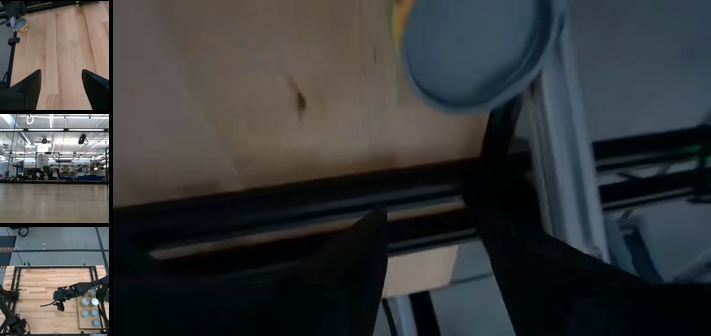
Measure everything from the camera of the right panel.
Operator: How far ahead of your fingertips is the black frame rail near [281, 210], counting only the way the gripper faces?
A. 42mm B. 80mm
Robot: B
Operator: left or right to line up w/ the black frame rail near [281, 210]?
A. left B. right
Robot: A
